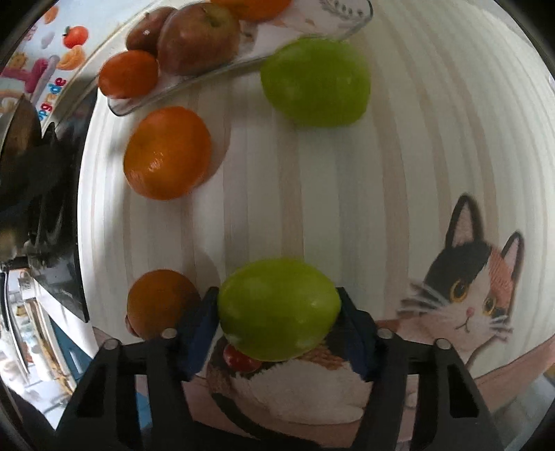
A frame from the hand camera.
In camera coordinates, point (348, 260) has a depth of 123 millimeters.
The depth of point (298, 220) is 130 millimeters.
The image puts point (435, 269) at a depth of 108 millimeters.
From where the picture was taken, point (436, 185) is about 106 millimeters away.
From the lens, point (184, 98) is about 150 millimeters away.
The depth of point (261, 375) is 142 millimeters.
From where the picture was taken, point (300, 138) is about 127 millimeters away.
